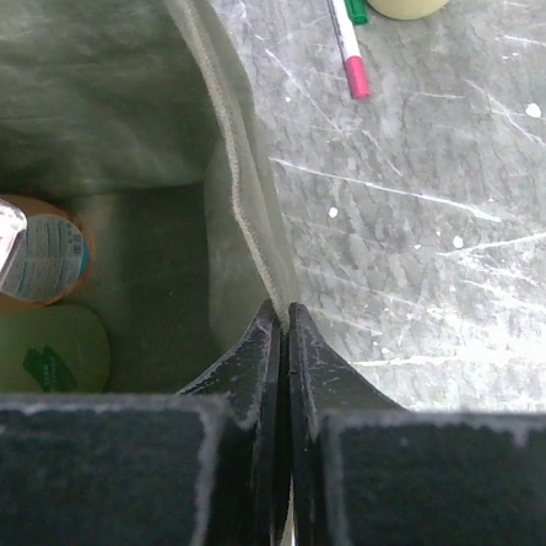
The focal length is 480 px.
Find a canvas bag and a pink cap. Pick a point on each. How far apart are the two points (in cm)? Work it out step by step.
Canvas bag: pixel (74, 82), depth ≈ 25.0 cm
Pink cap: pixel (355, 66), depth ≈ 36.1 cm
Gap in the image plane ≈ 17.0 cm
Depth gap = 36.1 − 25.0 = 11.1 cm
Distance = √(gap in the image plane² + depth gap²) = √(17.0² + 11.1²) = 20.3 cm
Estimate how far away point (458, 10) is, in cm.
35.3
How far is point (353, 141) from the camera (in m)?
0.369
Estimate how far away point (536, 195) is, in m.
0.338
